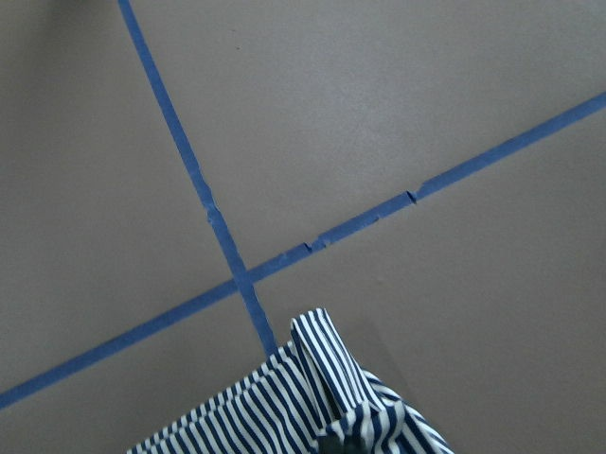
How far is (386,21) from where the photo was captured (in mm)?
355

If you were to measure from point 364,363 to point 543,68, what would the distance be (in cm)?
24.7

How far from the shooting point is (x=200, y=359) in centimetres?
27.7

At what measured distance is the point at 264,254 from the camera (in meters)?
0.296

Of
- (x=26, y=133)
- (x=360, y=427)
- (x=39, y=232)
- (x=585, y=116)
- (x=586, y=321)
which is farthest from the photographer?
(x=26, y=133)

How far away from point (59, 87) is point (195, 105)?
13.2 cm

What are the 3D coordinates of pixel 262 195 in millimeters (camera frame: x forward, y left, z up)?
(313, 30, 22)

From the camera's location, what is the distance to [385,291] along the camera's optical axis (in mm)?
276

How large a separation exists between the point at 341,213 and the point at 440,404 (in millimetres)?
132

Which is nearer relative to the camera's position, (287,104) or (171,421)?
(171,421)

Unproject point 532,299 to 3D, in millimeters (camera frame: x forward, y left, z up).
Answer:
(261, -136, -44)

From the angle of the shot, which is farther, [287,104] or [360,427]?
[287,104]

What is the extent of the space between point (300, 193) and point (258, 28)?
0.532 ft

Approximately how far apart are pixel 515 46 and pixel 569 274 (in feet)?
0.579

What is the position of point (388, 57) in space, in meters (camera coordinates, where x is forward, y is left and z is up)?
(0.342, -0.066, 0.132)

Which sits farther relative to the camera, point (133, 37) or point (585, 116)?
point (133, 37)

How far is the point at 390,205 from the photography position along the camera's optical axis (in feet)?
0.971

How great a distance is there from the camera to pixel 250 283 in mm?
290

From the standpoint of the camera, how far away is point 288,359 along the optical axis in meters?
0.258

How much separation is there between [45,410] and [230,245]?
158 mm

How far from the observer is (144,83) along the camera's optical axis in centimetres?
36.8

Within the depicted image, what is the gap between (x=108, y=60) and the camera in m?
0.384

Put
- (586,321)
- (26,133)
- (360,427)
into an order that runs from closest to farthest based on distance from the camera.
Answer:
(360,427), (586,321), (26,133)
